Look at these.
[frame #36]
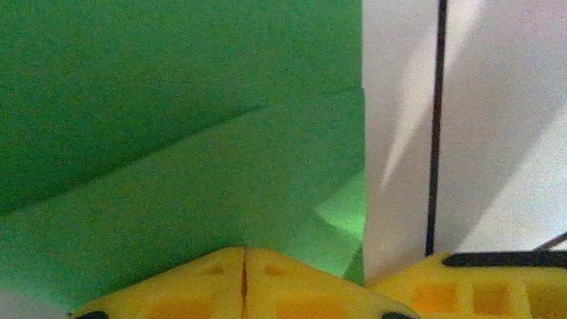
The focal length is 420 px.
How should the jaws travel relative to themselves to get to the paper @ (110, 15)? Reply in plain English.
Your fingertips get to the paper @ (110, 15) if you move the hand 0.9 inches to the left, 2.2 inches up and 0.1 inches forward.
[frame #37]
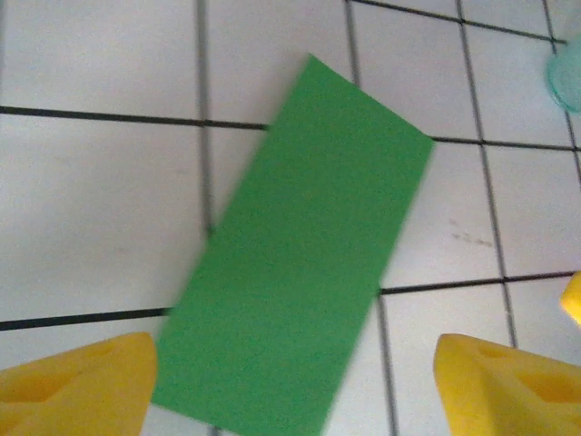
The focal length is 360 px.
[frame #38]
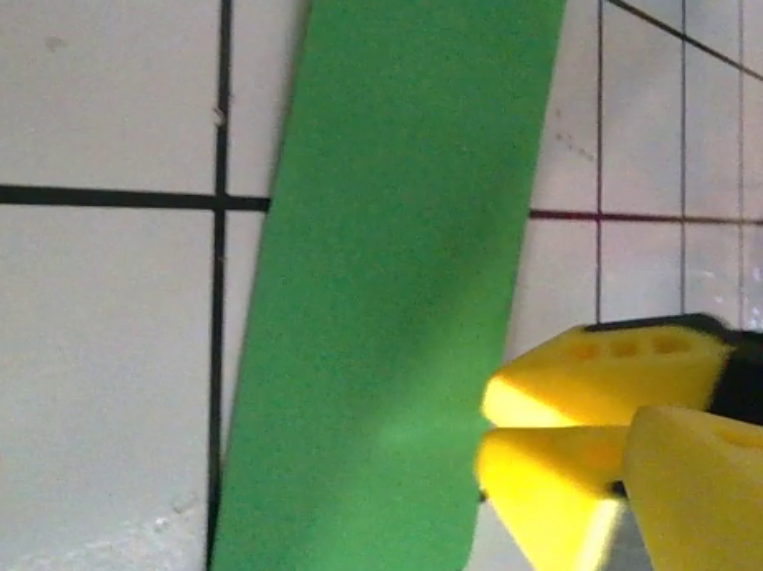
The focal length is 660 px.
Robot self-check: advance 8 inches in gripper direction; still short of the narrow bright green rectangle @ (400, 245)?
No.
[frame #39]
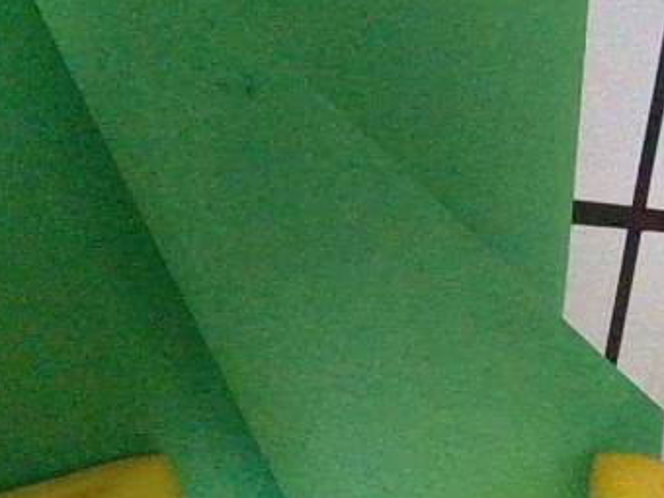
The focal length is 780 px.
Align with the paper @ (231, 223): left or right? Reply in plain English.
In this image, the paper @ (231, 223) sits on the gripper's left.
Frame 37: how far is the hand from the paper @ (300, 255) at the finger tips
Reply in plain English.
From the end effector fingertips to the paper @ (300, 255) it is 4.2 inches.
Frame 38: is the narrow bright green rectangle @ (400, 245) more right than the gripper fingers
Yes.
